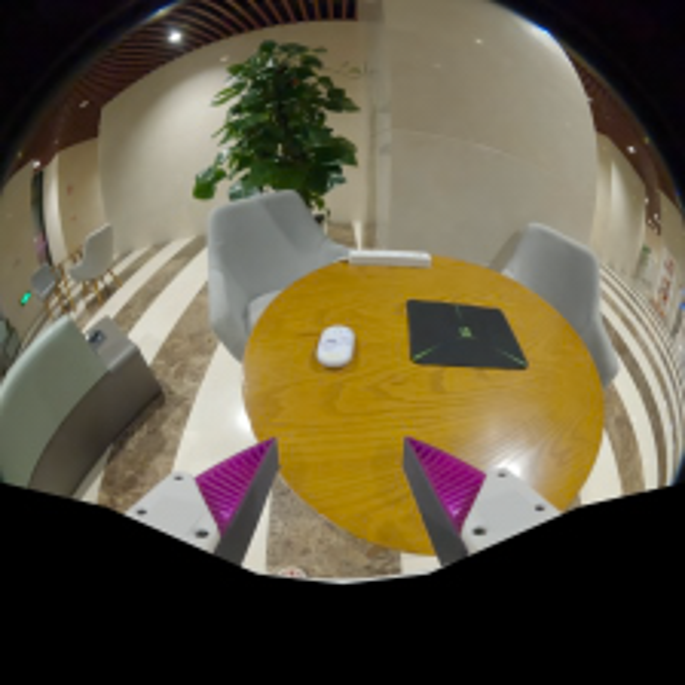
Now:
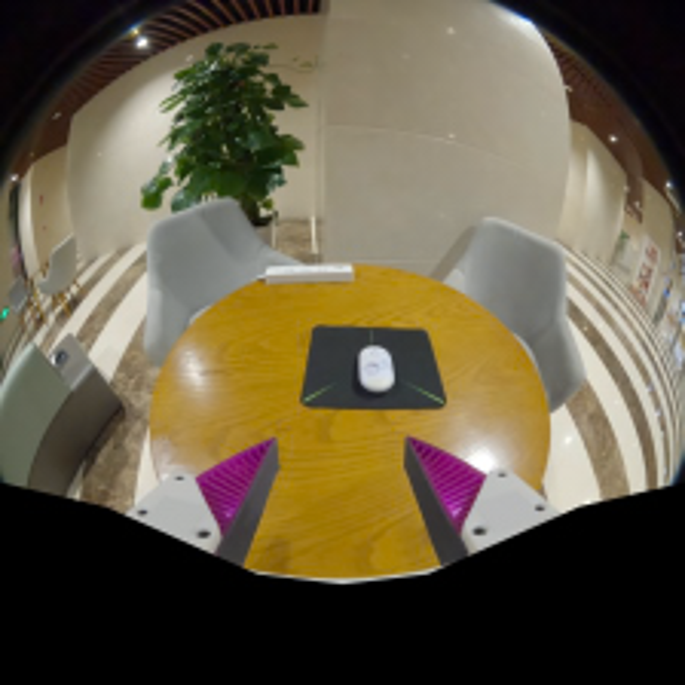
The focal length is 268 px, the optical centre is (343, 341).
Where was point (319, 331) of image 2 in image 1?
[413, 304]
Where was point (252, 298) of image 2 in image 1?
[339, 275]
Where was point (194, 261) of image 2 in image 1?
[256, 248]
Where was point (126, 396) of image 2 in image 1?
[167, 382]
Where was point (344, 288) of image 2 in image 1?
[424, 273]
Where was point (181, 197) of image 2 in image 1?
[239, 188]
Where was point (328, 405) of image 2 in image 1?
[435, 363]
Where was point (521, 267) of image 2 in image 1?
[562, 270]
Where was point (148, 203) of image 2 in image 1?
[199, 193]
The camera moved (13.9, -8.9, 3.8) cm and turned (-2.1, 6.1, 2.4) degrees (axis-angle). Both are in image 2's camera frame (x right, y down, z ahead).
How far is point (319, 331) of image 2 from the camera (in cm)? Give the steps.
In image 1: (413, 304)
Lens distortion: small
With the camera's turn undone = (413, 304) rotated by (2.1, -6.1, -2.4) degrees = (382, 293)
Parallax in x = 382 - 319 = 63 px
Pixels from centre = 382 - 343 = 39 px
Depth = (focal length * move right - pixels from centre * move ahead) / parallax = (268 * 13.9 - 39 * 3.8) / 63 = (3725.2 - 148.2) / 63 = 3577 / 63 = 56.8 cm
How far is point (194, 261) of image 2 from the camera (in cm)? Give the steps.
In image 1: (256, 248)
Lens distortion: too large to triangulate
Depth by eye: about 104.8 cm
